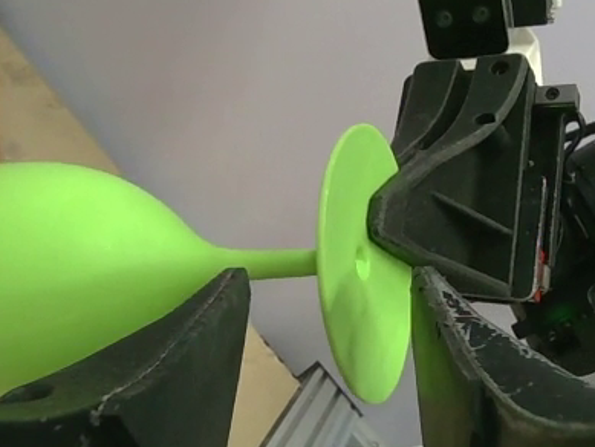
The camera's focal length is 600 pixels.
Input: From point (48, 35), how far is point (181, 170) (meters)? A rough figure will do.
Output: Approximately 0.27 meters
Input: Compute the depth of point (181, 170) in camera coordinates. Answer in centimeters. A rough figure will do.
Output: Approximately 84 centimeters
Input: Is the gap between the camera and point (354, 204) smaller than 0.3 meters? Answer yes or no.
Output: Yes
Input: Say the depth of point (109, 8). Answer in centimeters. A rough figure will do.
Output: Approximately 82 centimeters
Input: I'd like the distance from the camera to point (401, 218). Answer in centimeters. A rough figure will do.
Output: Approximately 17 centimeters
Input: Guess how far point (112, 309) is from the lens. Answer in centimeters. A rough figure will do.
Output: Approximately 17 centimeters
